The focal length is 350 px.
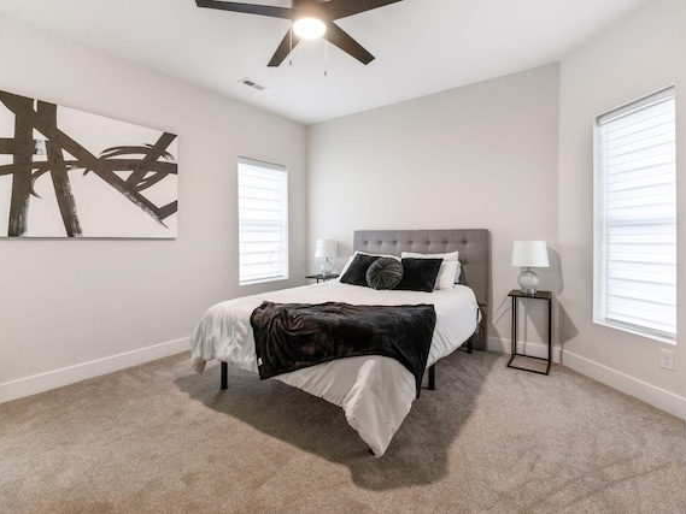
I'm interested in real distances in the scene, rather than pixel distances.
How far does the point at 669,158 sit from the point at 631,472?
2069mm

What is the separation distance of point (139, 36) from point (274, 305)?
2436 millimetres

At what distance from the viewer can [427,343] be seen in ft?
7.35

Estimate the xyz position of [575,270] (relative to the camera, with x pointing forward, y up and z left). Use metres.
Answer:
(3.13, -0.12, -2.09)

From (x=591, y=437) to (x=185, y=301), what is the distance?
360 centimetres

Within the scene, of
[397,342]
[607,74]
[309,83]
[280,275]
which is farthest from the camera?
[280,275]

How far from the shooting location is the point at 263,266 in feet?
15.1

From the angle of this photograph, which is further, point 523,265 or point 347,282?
point 347,282

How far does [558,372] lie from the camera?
3070 millimetres

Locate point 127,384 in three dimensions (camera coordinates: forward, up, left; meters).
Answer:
(2.84, -1.04, 1.76)

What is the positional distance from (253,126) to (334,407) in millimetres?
3449

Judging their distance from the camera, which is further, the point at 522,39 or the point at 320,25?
the point at 522,39

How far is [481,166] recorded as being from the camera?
147 inches

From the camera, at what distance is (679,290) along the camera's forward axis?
2276 millimetres

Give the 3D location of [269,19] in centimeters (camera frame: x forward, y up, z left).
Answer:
(261, 178, 55)

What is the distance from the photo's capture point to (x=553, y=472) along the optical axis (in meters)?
1.75

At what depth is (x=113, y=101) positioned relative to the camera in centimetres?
309

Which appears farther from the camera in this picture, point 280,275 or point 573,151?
point 280,275

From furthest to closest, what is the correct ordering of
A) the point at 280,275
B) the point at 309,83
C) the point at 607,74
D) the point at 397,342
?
the point at 280,275 → the point at 309,83 → the point at 607,74 → the point at 397,342

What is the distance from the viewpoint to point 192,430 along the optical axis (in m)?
2.15

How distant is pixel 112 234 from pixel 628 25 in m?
4.47

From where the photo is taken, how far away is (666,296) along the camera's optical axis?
2.44 meters

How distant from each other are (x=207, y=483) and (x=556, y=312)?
10.5ft
